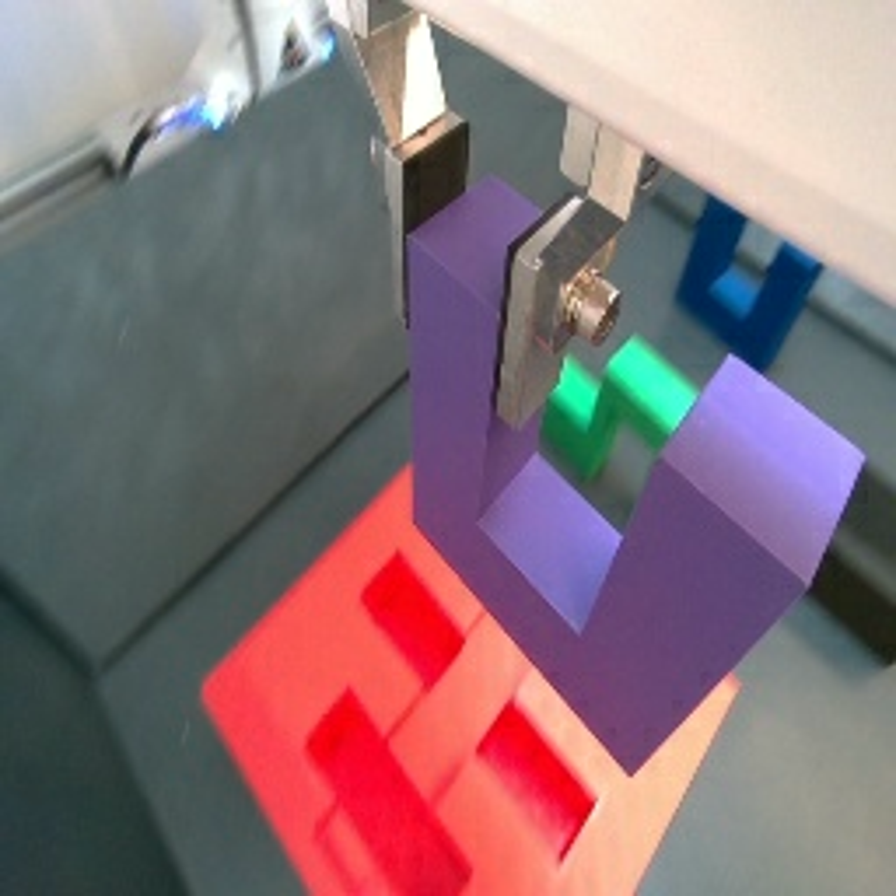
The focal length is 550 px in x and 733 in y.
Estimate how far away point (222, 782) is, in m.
0.354
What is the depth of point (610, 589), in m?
0.134
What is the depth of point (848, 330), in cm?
52.6
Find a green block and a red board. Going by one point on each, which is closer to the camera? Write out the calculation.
Green block: at (638, 390), depth ≈ 36.9 cm
Red board: at (390, 736), depth ≈ 32.1 cm
Depths: 32.1 < 36.9
Closer to the camera: red board
